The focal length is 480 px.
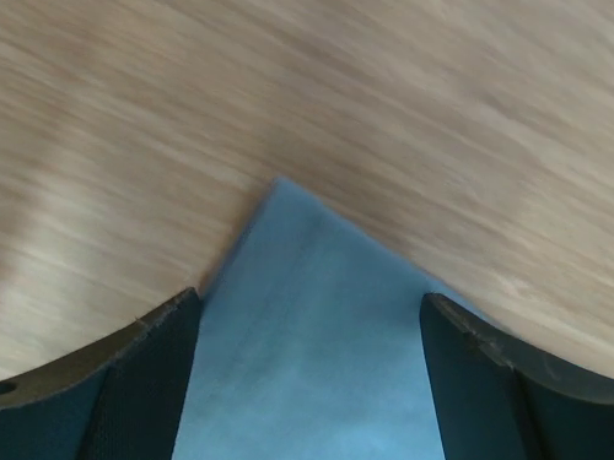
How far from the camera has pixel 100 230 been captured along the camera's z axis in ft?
0.485

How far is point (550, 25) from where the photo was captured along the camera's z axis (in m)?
0.149

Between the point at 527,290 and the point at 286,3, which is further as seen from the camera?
the point at 527,290

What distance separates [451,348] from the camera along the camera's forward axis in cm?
11.6

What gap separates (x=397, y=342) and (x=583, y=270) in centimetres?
7.0

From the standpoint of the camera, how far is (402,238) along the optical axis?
0.156 metres

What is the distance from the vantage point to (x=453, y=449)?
0.114 metres

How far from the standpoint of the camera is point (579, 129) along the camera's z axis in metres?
0.155

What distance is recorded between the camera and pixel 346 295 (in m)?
0.157

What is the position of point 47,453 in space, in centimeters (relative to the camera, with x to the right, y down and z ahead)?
(-3.5, 3.0, 6.5)

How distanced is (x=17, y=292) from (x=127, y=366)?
7.9 centimetres

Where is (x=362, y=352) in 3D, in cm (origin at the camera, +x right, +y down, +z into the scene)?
(1.9, 4.1, 16.1)

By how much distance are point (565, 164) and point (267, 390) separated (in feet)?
0.408

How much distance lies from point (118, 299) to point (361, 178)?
0.279ft

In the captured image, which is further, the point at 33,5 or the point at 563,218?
the point at 563,218

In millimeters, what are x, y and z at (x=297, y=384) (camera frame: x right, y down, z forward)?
(-3, 52, 160)

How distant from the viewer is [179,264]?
0.151 metres

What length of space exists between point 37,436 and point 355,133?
0.115 m

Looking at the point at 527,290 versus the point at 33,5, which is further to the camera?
the point at 527,290

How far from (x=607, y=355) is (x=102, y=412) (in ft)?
0.554

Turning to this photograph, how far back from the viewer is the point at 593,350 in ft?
0.551
